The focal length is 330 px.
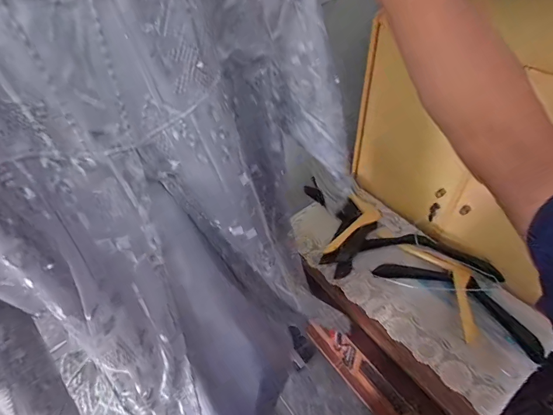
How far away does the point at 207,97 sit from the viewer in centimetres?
32.9

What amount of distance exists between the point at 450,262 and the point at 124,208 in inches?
36.49

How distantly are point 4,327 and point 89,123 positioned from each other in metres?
0.272

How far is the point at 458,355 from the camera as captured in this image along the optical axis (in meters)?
0.852

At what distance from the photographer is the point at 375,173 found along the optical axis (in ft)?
4.566

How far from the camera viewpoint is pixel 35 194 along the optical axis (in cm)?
26.9

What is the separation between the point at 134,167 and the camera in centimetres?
30.7

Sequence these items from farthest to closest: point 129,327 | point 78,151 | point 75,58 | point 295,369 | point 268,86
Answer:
point 295,369 > point 268,86 > point 129,327 > point 78,151 > point 75,58

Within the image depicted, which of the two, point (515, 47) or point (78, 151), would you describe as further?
point (515, 47)

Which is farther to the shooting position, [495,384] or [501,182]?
[495,384]

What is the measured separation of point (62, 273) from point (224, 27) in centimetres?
29.0

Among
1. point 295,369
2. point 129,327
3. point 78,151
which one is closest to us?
point 78,151

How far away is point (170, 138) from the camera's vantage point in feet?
1.053

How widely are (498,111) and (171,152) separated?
11.52 inches

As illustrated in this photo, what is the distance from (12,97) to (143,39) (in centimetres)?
10.9

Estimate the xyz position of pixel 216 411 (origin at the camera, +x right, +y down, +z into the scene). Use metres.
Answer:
(-0.090, 0.303, 0.488)

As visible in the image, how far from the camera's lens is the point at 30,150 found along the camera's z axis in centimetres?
26.1

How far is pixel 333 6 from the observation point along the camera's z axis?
868 millimetres

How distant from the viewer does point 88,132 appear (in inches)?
10.45

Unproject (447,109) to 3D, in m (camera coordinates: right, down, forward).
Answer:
(0.158, -0.092, 0.325)

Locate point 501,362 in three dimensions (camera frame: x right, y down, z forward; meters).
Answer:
(0.513, 0.357, 0.811)

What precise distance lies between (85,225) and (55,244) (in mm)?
33

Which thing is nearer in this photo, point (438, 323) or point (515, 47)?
point (515, 47)
